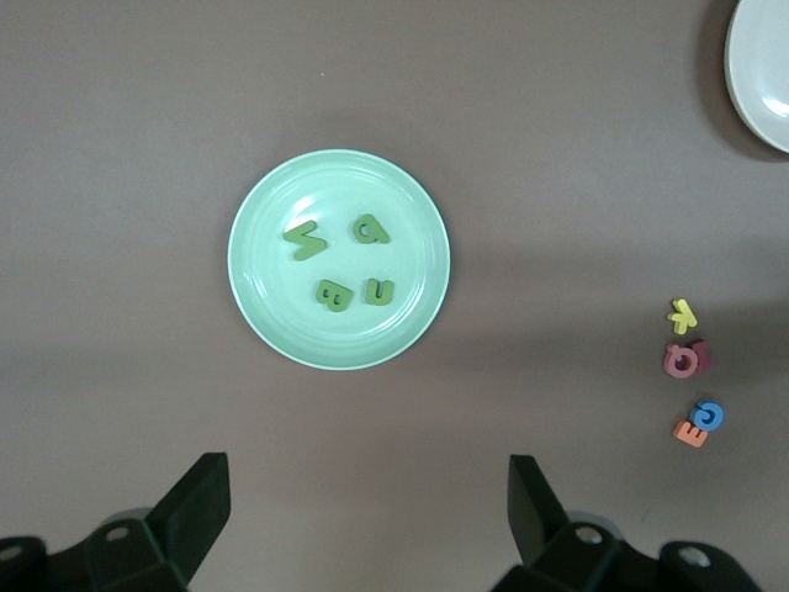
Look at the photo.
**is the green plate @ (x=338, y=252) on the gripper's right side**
no

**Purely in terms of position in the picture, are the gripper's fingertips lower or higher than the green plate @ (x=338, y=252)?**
lower

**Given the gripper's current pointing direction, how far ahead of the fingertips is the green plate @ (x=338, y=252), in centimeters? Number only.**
29

